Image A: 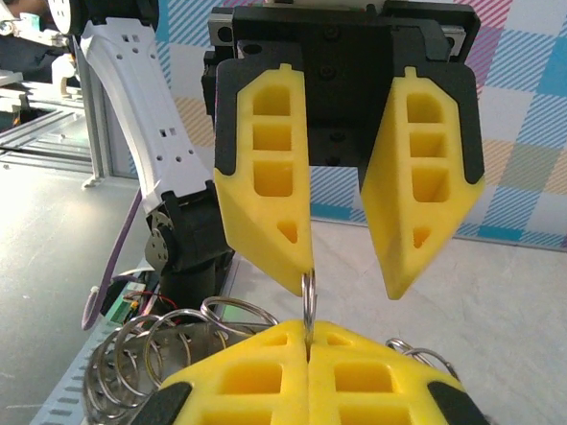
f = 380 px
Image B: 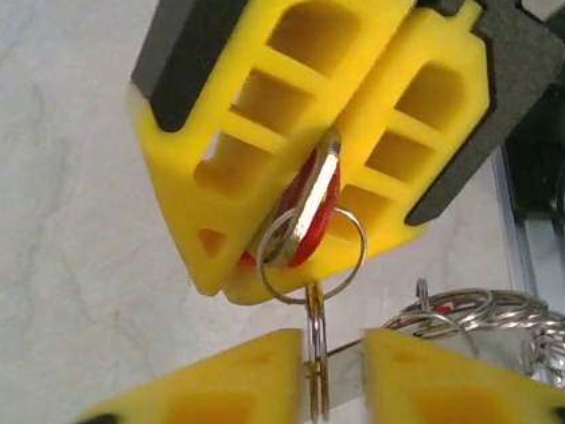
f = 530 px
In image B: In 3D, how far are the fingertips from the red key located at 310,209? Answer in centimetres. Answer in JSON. {"answer_cm": 2.9}
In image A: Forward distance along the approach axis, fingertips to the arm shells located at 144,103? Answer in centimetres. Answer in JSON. {"answer_cm": 30.4}
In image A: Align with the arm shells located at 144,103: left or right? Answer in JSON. {"answer": "left"}
